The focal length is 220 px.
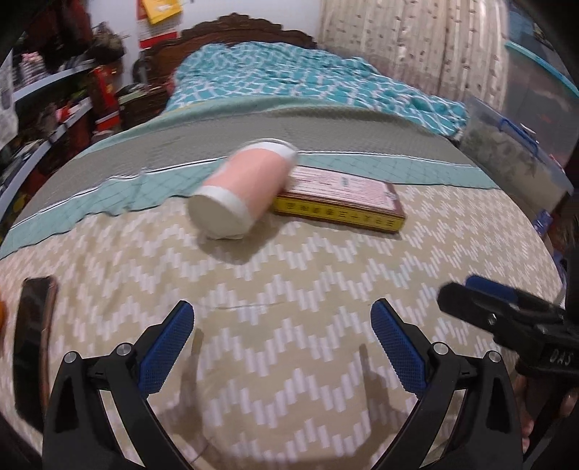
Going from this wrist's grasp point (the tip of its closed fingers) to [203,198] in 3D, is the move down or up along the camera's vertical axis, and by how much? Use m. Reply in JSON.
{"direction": "up", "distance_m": 0.066}

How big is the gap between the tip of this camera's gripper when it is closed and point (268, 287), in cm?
3.1

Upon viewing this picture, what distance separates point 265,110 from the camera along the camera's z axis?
447mm

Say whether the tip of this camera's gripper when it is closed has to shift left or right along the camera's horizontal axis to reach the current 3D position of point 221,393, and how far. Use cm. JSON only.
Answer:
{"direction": "left", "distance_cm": 3.8}

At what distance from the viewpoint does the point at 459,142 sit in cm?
54.7

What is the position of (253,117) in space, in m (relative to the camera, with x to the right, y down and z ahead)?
(-0.066, -0.268, 0.419)

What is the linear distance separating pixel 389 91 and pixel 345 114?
627mm

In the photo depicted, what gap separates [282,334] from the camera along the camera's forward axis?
0.450 feet

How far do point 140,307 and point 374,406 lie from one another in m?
0.178

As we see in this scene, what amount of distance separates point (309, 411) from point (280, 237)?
0.137m

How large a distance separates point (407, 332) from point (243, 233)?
0.130m

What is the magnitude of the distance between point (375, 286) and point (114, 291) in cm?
21.3

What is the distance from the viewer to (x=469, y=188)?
295mm

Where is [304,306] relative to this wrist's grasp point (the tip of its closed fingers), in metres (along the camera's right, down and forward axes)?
(0.015, 0.010, 0.020)

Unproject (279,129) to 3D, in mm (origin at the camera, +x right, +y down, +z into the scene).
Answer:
(-9, -206, 369)

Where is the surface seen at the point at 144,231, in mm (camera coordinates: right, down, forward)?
(-133, -11, 182)

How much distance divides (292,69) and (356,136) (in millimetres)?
1248

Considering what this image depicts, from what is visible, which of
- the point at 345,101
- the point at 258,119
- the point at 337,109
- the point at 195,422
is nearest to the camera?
the point at 195,422

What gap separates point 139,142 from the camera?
34.8 centimetres

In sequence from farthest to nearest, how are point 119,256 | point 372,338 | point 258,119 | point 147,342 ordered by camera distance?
point 258,119, point 119,256, point 372,338, point 147,342

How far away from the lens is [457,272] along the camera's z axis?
6.85 inches

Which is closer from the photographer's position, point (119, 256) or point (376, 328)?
point (376, 328)

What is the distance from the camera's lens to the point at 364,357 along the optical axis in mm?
127

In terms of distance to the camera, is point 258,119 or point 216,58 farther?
point 216,58

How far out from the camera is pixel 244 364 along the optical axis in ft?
0.401

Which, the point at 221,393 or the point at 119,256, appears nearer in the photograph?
the point at 221,393

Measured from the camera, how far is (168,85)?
121.6 centimetres
